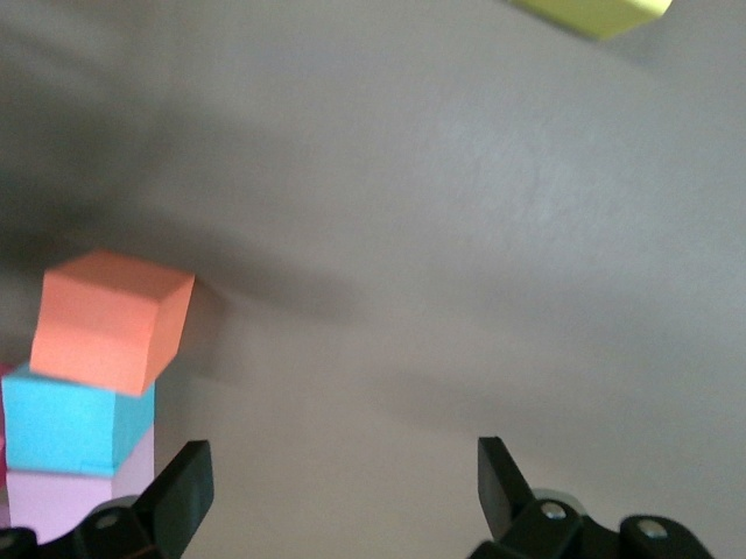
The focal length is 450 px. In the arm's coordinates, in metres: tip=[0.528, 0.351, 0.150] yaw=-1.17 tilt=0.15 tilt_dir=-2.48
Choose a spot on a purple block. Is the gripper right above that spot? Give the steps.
Purple block: pixel (50, 503)
Where the gripper would land: (348, 309)
Error right in the picture ≈ -0.180 m
Error up in the picture ≈ -0.095 m
Picture right, in the arm's axes = (cos(yaw), sin(yaw)) = (cos(-1.17), sin(-1.17)) = (0.390, -0.921)
Picture up, in the arm's axes = (-sin(yaw), cos(yaw)) = (0.921, 0.390)
Move = error right × picture right + error up × picture up = -0.180 × (0.390, -0.921) + (-0.095) × (0.921, 0.390) = (-0.158, 0.129) m
Goal = tip + move = (0.528, 0.351) + (-0.158, 0.129) = (0.370, 0.480) m
Length of the move = √((-0.158)² + 0.129²) = 0.204 m
Lined up (within 0.02 m)? 0.204 ≥ 0.02, so no
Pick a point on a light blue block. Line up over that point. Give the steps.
Light blue block: pixel (65, 427)
Where the gripper would land: (348, 309)
Error right in the picture ≈ -0.163 m
Error up in the picture ≈ -0.045 m
Picture right, in the arm's axes = (cos(yaw), sin(yaw)) = (cos(-1.17), sin(-1.17)) = (0.390, -0.921)
Picture up, in the arm's axes = (-sin(yaw), cos(yaw)) = (0.921, 0.390)
Move = error right × picture right + error up × picture up = -0.163 × (0.390, -0.921) + (-0.045) × (0.921, 0.390) = (-0.105, 0.133) m
Goal = tip + move = (0.528, 0.351) + (-0.105, 0.133) = (0.423, 0.484) m
Length of the move = √((-0.105)² + 0.133²) = 0.169 m
Lined up before moving (within 0.02 m)? 0.169 ≥ 0.02, so no
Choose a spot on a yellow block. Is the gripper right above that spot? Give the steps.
Yellow block: pixel (595, 18)
Where the gripper would land: (348, 309)
Error right in the picture ≈ 0.144 m
Error up in the picture ≈ 0.177 m
Picture right, in the arm's axes = (cos(yaw), sin(yaw)) = (cos(-1.17), sin(-1.17)) = (0.390, -0.921)
Picture up, in the arm's axes = (-sin(yaw), cos(yaw)) = (0.921, 0.390)
Move = error right × picture right + error up × picture up = 0.144 × (0.390, -0.921) + 0.177 × (0.921, 0.390) = (0.219, -0.064) m
Goal = tip + move = (0.528, 0.351) + (0.219, -0.064) = (0.747, 0.287) m
Length of the move = √(0.219² + (-0.064)²) = 0.228 m
Lined up (within 0.02 m)? 0.228 ≥ 0.02, so no
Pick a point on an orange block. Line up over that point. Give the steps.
Orange block: pixel (112, 313)
Where the gripper would land: (348, 309)
Error right in the picture ≈ -0.126 m
Error up in the picture ≈ 0.022 m
Picture right, in the arm's axes = (cos(yaw), sin(yaw)) = (cos(-1.17), sin(-1.17)) = (0.390, -0.921)
Picture up, in the arm's axes = (-sin(yaw), cos(yaw)) = (0.921, 0.390)
Move = error right × picture right + error up × picture up = -0.126 × (0.390, -0.921) + 0.022 × (0.921, 0.390) = (-0.029, 0.125) m
Goal = tip + move = (0.528, 0.351) + (-0.029, 0.125) = (0.499, 0.476) m
Length of the move = √((-0.029)² + 0.125²) = 0.128 m
Lined up before moving (within 0.02 m)? 0.128 ≥ 0.02, so no
